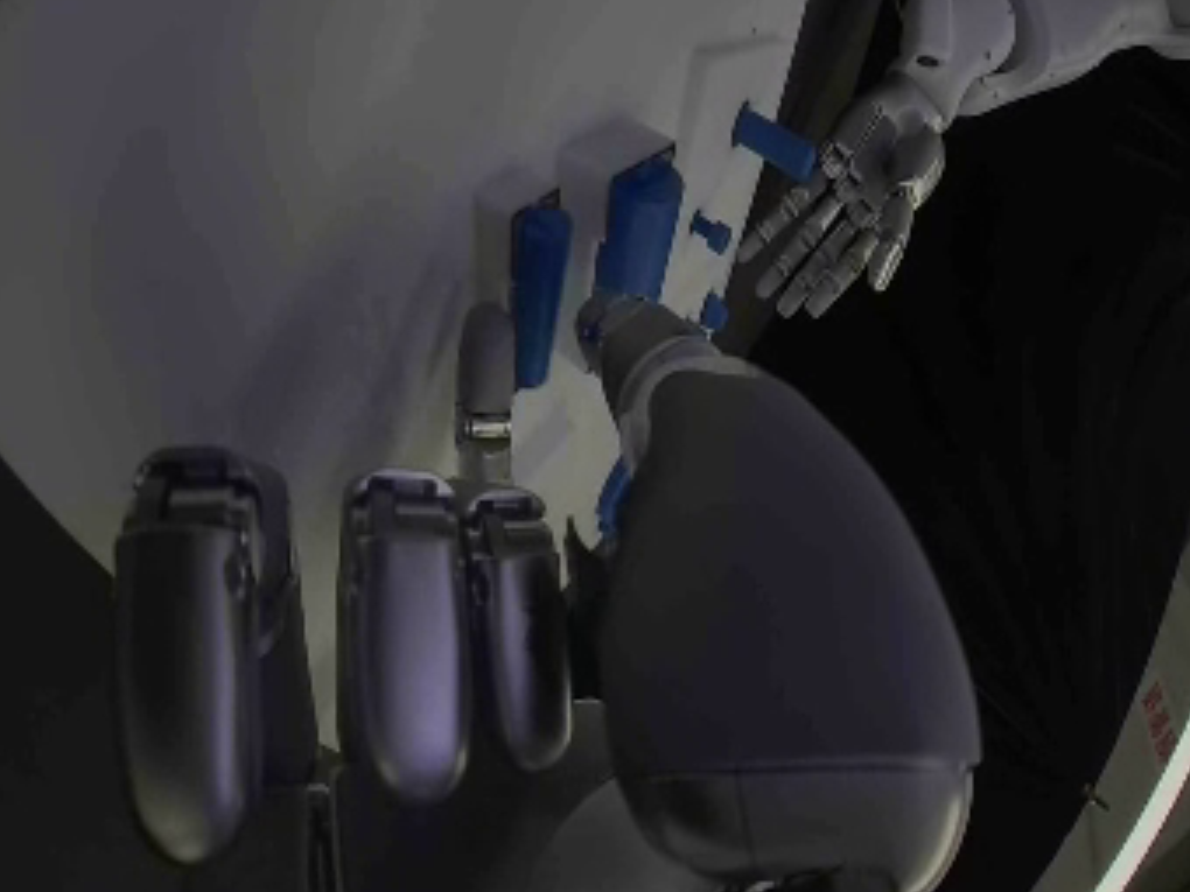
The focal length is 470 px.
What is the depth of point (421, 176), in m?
0.105
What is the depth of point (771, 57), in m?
0.232
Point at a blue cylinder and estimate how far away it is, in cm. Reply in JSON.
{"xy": [642, 222], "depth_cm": 13.6}
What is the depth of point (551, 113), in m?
0.126
